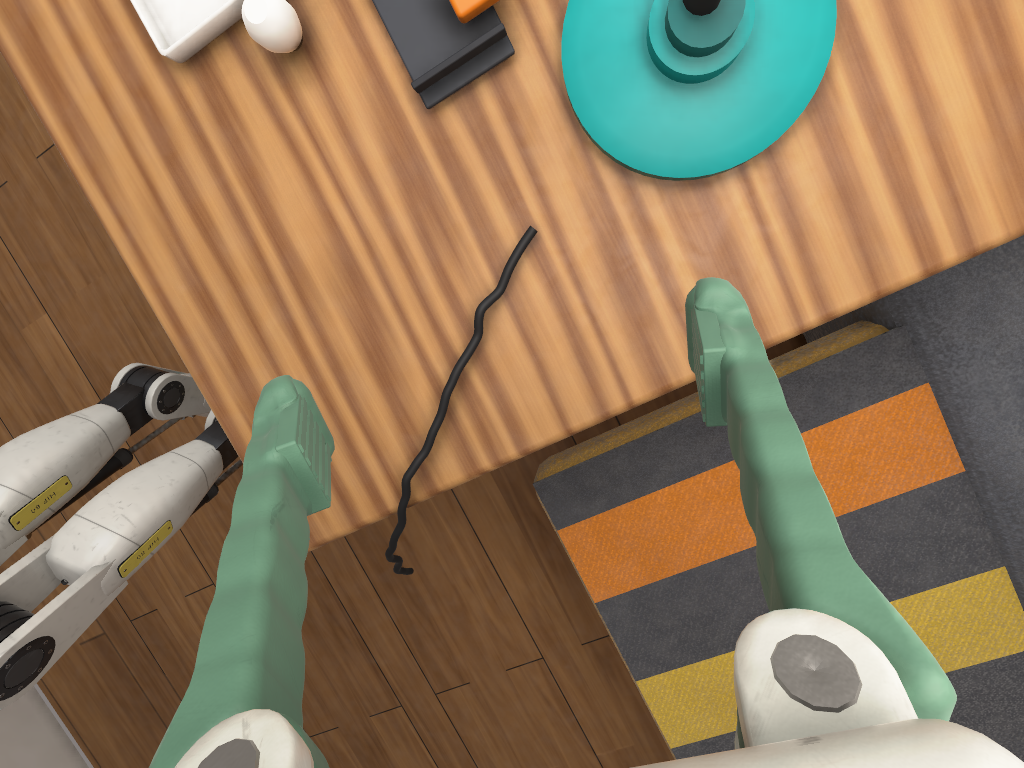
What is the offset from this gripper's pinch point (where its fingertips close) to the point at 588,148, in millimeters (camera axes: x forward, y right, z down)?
(428, 94, -270)

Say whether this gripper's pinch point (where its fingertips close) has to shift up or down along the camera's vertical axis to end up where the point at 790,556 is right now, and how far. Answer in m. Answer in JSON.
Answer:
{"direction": "down", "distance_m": 0.032}

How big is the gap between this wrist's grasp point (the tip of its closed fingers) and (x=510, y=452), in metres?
0.528

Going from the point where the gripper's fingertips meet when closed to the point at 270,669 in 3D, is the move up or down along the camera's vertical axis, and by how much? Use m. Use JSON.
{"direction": "down", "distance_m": 0.055}

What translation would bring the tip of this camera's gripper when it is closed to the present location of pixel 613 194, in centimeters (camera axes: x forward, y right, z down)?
(43.4, 12.4, -21.8)

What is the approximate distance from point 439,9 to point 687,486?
78.5 cm

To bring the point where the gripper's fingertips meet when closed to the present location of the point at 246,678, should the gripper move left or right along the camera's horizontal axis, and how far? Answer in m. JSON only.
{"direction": "left", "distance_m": 0.039}

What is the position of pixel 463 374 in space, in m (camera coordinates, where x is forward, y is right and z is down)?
(0.684, -0.064, -0.013)

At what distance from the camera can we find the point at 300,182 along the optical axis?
66.6cm

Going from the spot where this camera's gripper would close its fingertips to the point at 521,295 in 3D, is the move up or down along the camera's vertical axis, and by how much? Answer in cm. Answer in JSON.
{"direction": "up", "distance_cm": 10.6}

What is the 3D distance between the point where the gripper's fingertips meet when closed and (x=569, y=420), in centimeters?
50.6

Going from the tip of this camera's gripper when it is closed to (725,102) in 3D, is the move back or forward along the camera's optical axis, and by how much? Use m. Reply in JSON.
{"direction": "forward", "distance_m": 0.367}

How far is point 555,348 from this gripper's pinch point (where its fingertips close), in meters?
0.486

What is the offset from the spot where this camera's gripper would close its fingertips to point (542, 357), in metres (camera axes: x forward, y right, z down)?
(0.486, 0.043, -0.029)

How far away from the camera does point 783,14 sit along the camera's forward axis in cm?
52.1

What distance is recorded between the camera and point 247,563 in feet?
0.347

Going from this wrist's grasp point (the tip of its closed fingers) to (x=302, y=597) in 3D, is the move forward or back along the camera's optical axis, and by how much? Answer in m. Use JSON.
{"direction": "back", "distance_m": 0.060}

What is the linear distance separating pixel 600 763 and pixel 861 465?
1.340 m

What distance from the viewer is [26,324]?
5.344 ft

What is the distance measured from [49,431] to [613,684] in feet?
4.989
